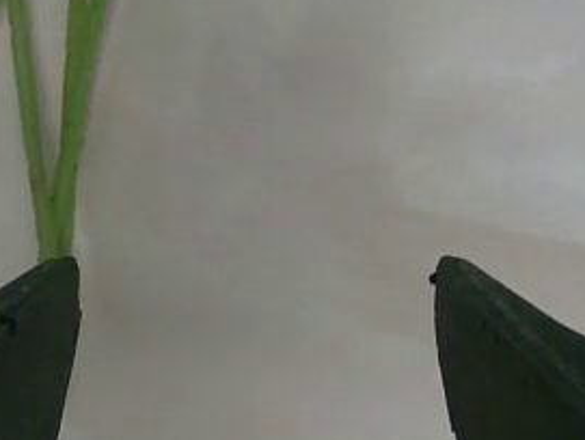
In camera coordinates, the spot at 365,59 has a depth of 24.9 centimetres.
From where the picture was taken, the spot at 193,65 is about 24.9 centimetres away.
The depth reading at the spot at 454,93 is 25.2 centimetres.
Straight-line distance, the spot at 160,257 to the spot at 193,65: 6.1 centimetres.
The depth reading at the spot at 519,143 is 25.7 centimetres.
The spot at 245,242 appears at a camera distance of 26.6 centimetres.
